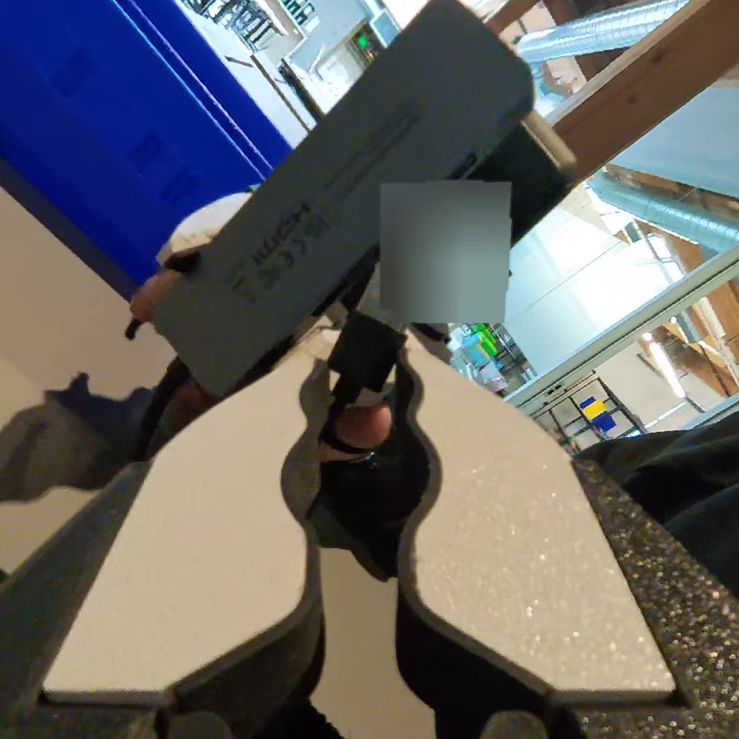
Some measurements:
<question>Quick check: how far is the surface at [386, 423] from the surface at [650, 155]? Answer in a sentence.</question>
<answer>The surface at [386, 423] and the surface at [650, 155] are 483.3 cm apart.</answer>
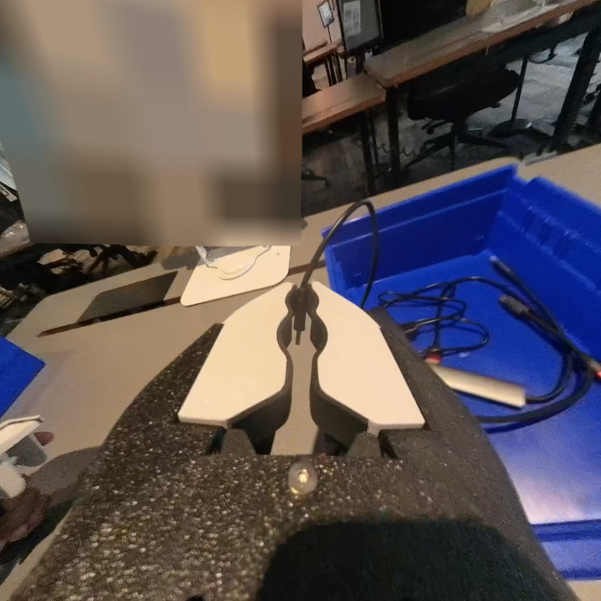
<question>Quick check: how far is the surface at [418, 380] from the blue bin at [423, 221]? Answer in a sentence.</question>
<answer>The surface at [418, 380] and the blue bin at [423, 221] are 27.7 cm apart.</answer>
